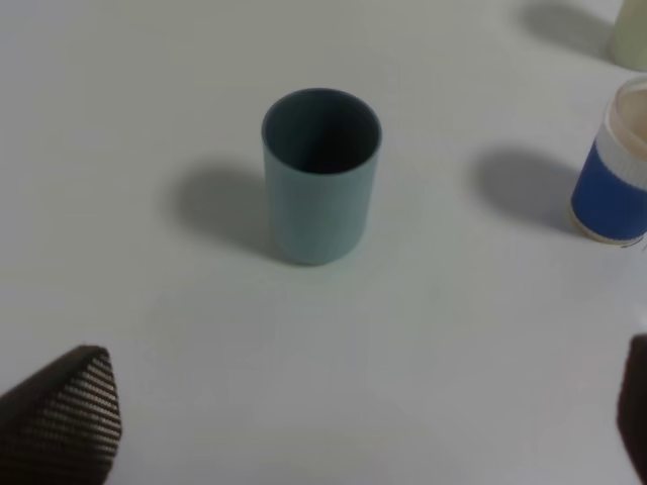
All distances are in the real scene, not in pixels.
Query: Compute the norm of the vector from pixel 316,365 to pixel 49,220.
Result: 0.205 m
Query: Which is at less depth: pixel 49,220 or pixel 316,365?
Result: pixel 316,365
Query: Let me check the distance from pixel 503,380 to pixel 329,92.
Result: 0.191 m
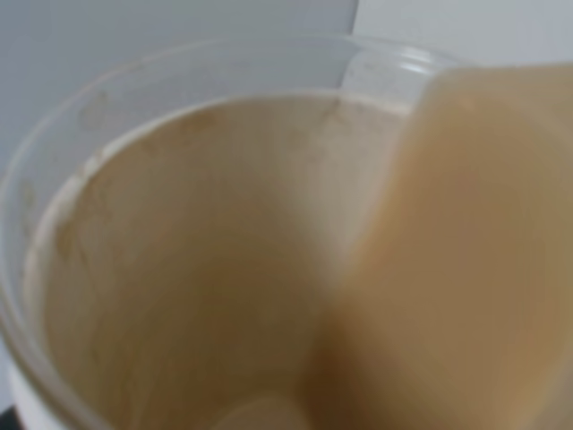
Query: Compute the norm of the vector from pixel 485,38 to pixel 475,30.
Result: 0.010 m
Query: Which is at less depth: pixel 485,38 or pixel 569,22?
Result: pixel 569,22
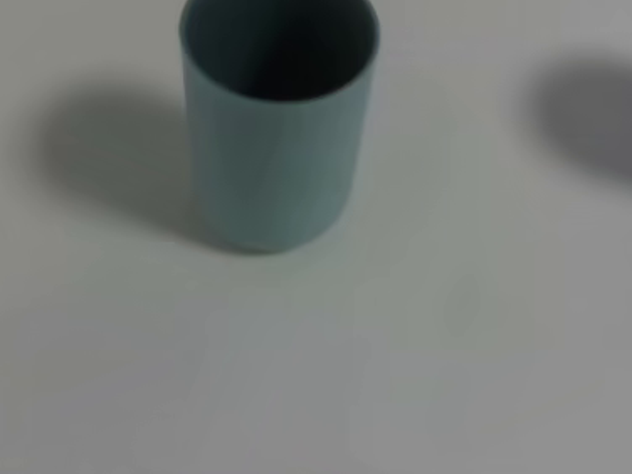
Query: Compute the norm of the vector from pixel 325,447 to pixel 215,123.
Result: 0.115 m
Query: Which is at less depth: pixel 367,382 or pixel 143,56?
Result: pixel 367,382
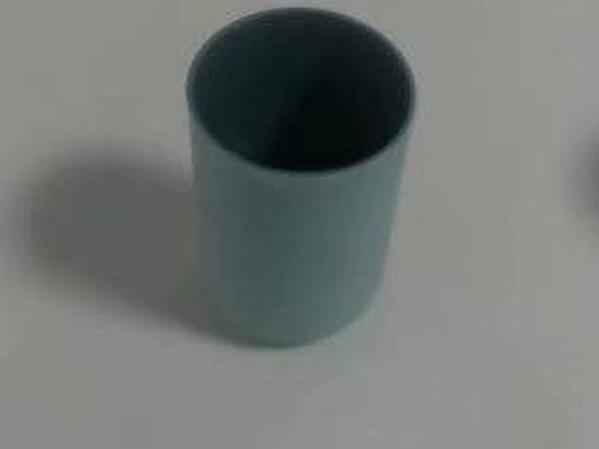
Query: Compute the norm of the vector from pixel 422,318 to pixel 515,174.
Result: 0.081 m
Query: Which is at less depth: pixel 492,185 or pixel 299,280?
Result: pixel 299,280
